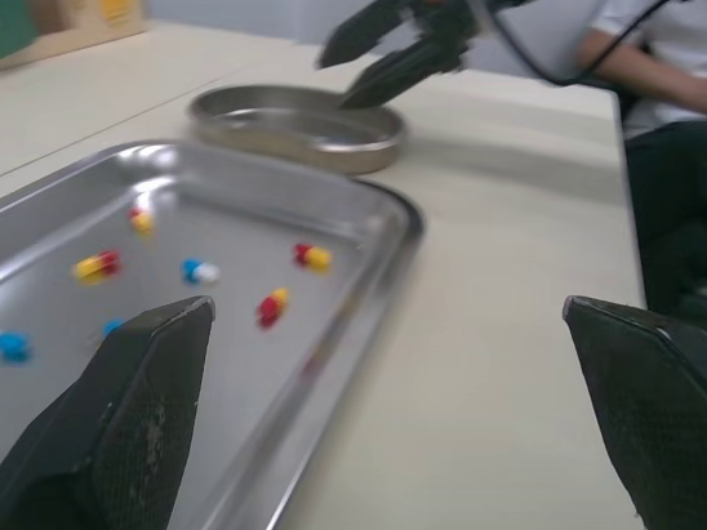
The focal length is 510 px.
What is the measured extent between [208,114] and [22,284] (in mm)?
213

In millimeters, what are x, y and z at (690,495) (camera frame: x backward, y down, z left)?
(-67, 31, -45)

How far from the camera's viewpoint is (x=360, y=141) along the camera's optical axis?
1.353 feet

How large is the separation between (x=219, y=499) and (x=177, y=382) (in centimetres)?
10.1

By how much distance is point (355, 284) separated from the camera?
0.850 feet

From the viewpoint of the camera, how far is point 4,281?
24.5 cm

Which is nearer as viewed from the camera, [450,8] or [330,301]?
[330,301]

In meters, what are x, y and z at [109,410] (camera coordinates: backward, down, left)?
(-0.061, 0.018, 0.030)

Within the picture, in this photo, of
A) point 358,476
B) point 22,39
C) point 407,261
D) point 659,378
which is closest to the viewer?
point 659,378

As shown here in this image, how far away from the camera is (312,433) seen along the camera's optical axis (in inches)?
6.23

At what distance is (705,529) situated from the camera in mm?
64

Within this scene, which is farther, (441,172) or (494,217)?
(441,172)

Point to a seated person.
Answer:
(666, 45)

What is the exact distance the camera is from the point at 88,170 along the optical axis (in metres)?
0.296

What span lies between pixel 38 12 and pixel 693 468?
2.155ft

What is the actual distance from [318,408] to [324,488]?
0.093 ft

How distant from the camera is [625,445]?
8.2cm

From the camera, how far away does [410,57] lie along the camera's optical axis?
33.3 centimetres
